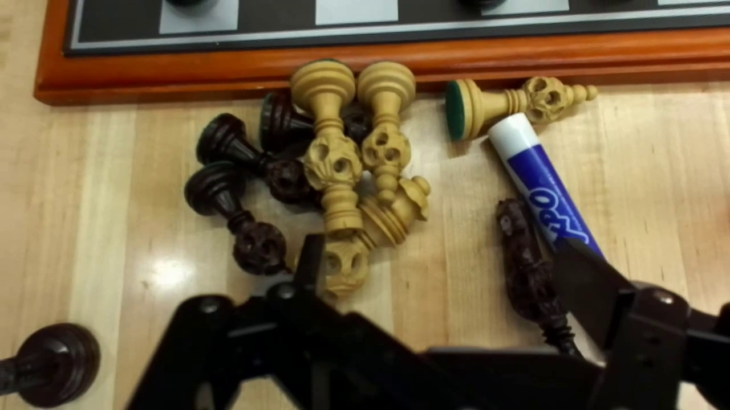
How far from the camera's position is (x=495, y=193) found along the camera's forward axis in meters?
0.200

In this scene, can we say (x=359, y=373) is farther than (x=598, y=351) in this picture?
No

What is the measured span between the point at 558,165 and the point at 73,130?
0.249m

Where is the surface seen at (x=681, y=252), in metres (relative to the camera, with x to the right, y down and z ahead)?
(0.144, 0.022, 0.191)

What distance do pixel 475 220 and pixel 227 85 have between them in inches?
5.41

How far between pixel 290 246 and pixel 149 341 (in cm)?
8.0

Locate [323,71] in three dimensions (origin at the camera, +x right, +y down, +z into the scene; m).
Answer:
(-0.018, -0.058, 0.181)

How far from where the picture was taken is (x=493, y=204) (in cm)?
20.0

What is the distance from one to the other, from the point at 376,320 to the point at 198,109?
0.464 ft

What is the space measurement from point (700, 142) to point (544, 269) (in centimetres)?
10.6

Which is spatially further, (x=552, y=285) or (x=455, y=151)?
(x=455, y=151)

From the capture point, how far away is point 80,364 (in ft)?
0.618

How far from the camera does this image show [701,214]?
194 mm

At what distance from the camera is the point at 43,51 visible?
0.214 m

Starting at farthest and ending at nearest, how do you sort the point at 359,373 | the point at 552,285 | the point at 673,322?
the point at 552,285 > the point at 673,322 > the point at 359,373

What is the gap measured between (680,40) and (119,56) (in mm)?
266

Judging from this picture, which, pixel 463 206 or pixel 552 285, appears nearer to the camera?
pixel 552 285

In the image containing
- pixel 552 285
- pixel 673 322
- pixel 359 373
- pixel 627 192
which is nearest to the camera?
pixel 359 373

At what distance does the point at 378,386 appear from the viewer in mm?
76

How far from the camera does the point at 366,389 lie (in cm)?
7.9

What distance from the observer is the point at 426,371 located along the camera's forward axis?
0.253 ft

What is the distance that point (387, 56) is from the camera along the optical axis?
197 mm

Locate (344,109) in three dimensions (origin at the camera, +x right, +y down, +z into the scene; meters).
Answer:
(-0.010, -0.045, 0.198)
